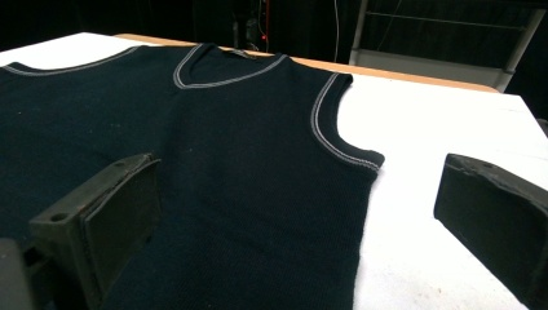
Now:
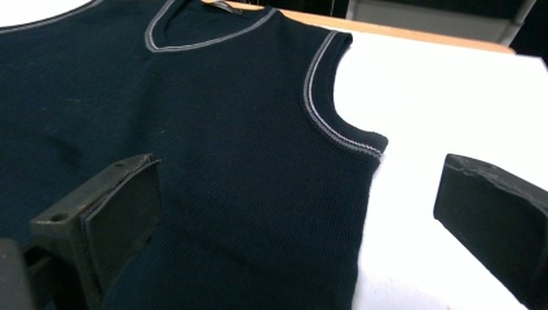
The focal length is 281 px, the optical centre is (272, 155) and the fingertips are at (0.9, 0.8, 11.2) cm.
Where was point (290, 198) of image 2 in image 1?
[300, 200]
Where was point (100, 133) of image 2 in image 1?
[138, 150]
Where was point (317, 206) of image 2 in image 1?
[324, 206]
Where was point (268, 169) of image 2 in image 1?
[281, 179]
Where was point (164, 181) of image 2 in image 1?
[193, 186]
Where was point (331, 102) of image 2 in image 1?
[335, 128]
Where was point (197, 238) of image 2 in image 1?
[222, 229]
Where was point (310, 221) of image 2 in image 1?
[318, 218]
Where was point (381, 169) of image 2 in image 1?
[379, 180]
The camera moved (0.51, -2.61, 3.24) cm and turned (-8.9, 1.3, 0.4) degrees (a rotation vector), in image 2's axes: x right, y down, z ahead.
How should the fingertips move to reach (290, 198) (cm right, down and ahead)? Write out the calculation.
Same point in image 1: (300, 200)
Lens distortion: small
Without the rotation = (300, 200) rotated by (8.9, -1.3, -0.4) degrees = (293, 156)
Disparity in y = 156 − 198 = -42 px
Pixels from centre = 156 − 155 = 1 px
Depth = (focal length × move down − pixels from centre × move ahead) ÷ disparity = (281 × (-2.61) − 1 × 3.24) ÷ (-42) = (-733.41 − 3.24) ÷ (-42) = -736.65 ÷ (-42) = 17.5 cm
Right of the camera = (x − centre x) × depth ÷ focal length = (290 − 272) × 17.5 ÷ 281 = 1.1 cm
Down from the camera = (y − centre y) × depth ÷ focal length = (198 − 155) × 17.5 ÷ 281 = 2.7 cm
From the fingertips = (right, down, depth) − fingertips = (1.1, 2.7, 17.5) − (0.9, 0.8, 11.2) = (0.2, 1.9, 6.3) cm
Between the fingers? no
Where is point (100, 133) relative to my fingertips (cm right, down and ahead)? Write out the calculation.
Same point in image 1: (138, 150)
Lens distortion: small
Without the rotation = (138, 150) rotated by (8.9, -1.3, -0.4) degrees = (128, 107)
Disparity in x = 128 − 100 = 28 px
Pixels from centre = 128 − 272 = -144 px
Depth = (focal length × move right − pixels from centre × move ahead) ÷ disparity = (281 × 0.51 − (-144) × 3.24) ÷ 28 = (143.31 − (-466.56)) ÷ 28 = 609.87 ÷ 28 = 21.8 cm
Right of the camera ≈ -13.5 cm
Down from the camera ≈ -1.7 cm
From the fingertips = (right, down, depth) − fingertips = (-13.5, -1.7, 21.8) − (0.9, 0.8, 11.2) = (-14.4, -2.5, 10.6) cm
Between the fingers? no
